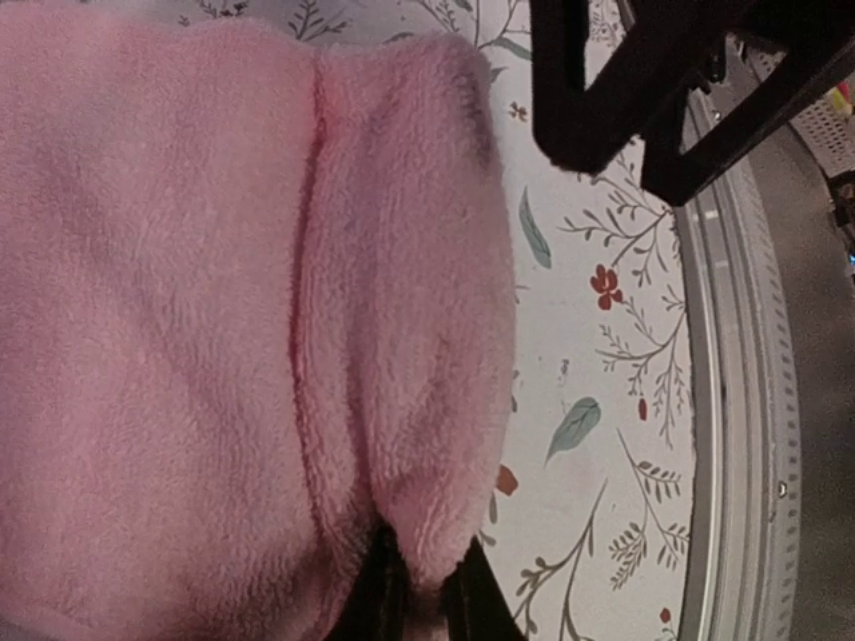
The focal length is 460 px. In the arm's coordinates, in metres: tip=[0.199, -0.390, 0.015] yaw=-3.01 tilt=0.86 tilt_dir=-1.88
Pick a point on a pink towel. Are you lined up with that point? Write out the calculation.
Pink towel: at (257, 273)
Going straight down, the gripper lands at: (416, 541)
Gap right in the picture ≈ -0.041 m
Gap up in the picture ≈ 0.059 m
Picture right, in the arm's axes = (cos(yaw), sin(yaw)) = (cos(-3.01), sin(-3.01)) = (-0.991, -0.131)
Picture up, in the arm's axes = (-sin(yaw), cos(yaw)) = (0.131, -0.991)
Move = gap right × picture right + gap up × picture up = -0.041 × (-0.991, -0.131) + 0.059 × (0.131, -0.991) = (0.048, -0.053) m
Goal = tip + move = (0.199, -0.390) + (0.048, -0.053) = (0.247, -0.443) m
Length of the move = √(0.048² + (-0.053)²) = 0.072 m
Lined up (within 0.02 m)? 0.072 ≥ 0.02, so no
